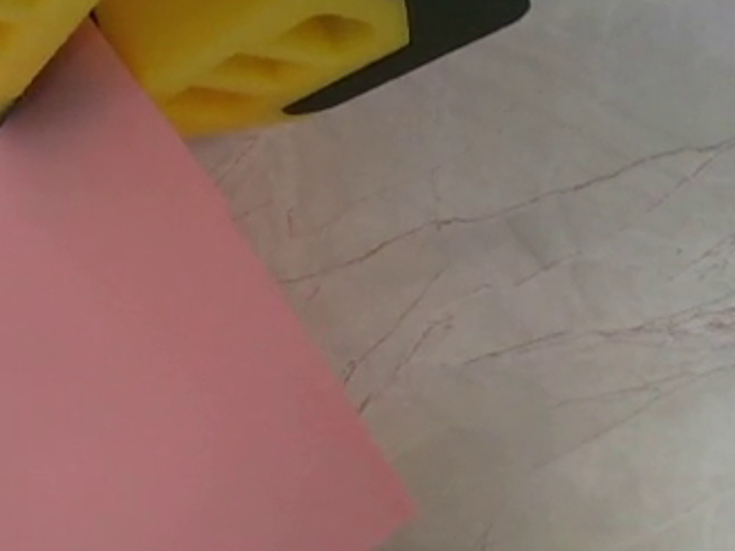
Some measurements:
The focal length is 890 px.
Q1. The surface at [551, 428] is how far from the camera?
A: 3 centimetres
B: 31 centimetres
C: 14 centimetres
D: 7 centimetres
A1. C

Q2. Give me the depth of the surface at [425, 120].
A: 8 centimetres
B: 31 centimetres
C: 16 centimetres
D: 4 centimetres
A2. C

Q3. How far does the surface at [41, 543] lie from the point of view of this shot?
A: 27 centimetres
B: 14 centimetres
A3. B

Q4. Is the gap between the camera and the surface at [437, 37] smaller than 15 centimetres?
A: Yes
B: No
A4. A

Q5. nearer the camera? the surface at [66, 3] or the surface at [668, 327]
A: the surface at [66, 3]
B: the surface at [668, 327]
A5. A

